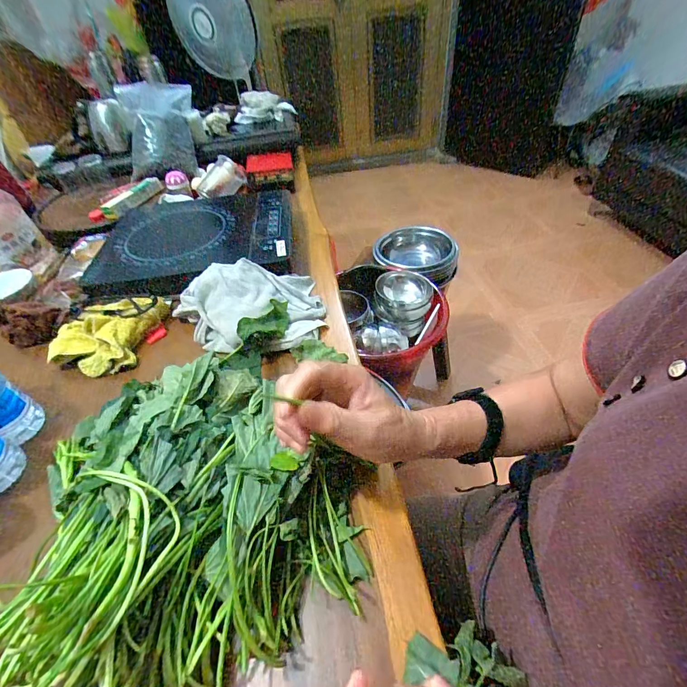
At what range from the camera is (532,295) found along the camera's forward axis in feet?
5.906

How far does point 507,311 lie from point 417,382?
2.019 ft

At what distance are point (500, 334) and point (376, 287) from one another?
952 mm

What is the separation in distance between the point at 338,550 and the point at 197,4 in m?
2.057

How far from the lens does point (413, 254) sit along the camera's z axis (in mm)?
1046

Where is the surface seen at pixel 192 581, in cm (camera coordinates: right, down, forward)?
(-11.7, 18.4, 28.0)

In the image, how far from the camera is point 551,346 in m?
1.501

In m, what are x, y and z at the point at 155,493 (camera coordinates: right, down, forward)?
(-0.150, 0.120, 0.288)

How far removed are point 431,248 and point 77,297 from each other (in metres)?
0.834

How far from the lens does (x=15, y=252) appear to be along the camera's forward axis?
2.129ft

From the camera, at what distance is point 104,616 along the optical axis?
8.76 inches

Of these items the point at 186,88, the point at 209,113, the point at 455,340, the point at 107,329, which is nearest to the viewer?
the point at 107,329

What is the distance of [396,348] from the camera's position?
734 mm

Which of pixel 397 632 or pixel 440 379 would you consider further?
pixel 440 379

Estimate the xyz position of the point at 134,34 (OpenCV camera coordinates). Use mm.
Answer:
(-999, -1480, 1730)

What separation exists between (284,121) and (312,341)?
0.983 meters

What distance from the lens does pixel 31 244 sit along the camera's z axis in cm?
67.6

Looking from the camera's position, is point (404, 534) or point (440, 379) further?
point (440, 379)

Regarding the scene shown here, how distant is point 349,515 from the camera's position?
1.164 feet

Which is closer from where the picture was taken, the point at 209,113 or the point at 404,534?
the point at 404,534

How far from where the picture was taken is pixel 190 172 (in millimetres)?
945

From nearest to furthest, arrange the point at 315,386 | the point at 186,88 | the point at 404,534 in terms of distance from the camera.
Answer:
the point at 315,386, the point at 404,534, the point at 186,88

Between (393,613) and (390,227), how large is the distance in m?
2.557
